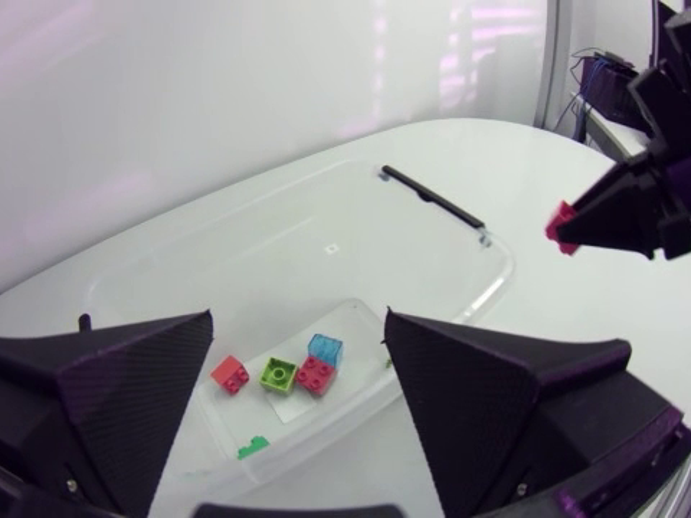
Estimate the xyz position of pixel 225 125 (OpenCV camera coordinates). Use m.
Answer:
(-0.219, -0.247, 0.539)

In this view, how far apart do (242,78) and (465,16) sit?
63.9cm

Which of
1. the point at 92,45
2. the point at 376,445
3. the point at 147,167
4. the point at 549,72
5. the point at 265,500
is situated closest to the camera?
the point at 265,500

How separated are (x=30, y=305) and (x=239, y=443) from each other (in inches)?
20.42

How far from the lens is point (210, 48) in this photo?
44.0 cm

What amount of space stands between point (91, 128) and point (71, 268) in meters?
0.287

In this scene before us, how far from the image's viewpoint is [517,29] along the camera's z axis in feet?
2.316

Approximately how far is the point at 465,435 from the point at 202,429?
293 mm

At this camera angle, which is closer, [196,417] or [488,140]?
[196,417]

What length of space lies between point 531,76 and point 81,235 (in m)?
1.260

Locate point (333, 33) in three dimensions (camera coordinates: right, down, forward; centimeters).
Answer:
(-0.9, -44.8, 54.2)

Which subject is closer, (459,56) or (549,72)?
(459,56)

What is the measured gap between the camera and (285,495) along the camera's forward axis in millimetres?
211

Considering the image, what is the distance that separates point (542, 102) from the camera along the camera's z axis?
2.677 feet

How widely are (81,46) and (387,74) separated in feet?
2.083

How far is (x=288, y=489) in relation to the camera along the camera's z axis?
21.7 centimetres

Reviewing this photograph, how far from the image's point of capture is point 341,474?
23.9cm

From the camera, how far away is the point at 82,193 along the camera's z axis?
0.454m

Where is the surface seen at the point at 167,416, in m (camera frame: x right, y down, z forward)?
(-0.044, 0.042, 0.069)

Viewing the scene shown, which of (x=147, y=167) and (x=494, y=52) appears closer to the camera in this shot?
(x=147, y=167)

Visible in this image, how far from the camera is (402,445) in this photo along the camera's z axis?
0.897ft

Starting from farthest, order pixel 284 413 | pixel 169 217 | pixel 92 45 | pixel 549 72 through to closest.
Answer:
pixel 549 72
pixel 169 217
pixel 92 45
pixel 284 413

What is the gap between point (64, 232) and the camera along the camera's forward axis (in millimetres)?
468
